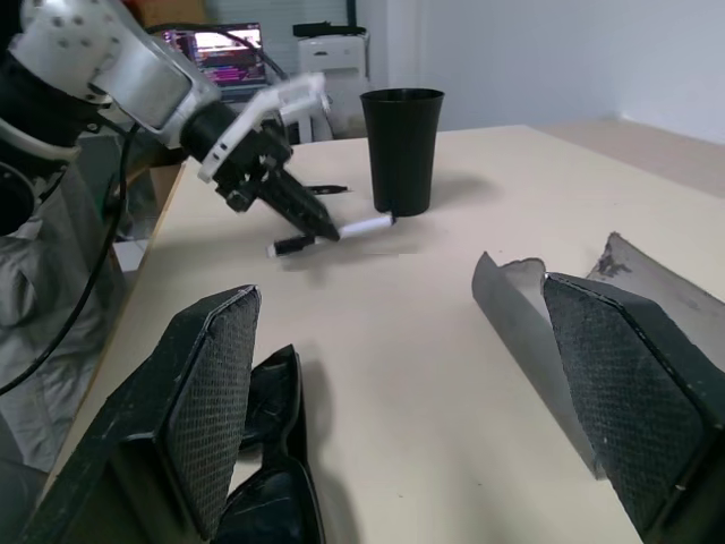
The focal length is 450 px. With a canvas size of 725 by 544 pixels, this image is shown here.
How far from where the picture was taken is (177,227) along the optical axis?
0.458 meters

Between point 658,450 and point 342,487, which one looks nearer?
point 658,450

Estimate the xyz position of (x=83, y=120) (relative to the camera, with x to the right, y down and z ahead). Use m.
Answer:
(-0.192, -0.106, 0.312)

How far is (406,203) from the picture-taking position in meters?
0.445

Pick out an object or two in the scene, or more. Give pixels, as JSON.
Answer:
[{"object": "slim dark marker", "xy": [323, 189]}]

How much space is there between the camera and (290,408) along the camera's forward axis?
20.5cm

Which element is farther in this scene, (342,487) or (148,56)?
(148,56)

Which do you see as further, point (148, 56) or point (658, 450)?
point (148, 56)

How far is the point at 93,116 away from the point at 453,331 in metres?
0.292

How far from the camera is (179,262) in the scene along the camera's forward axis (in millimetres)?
388

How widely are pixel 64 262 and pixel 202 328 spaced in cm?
91.4

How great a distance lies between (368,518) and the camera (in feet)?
0.594

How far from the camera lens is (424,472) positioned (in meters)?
0.198

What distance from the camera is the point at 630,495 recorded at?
0.071 m

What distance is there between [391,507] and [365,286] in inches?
6.84

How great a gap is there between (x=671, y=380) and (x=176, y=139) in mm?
338

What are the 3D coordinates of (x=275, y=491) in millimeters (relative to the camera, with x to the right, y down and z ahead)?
(-30, 85, 171)

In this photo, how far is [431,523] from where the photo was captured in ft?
0.584
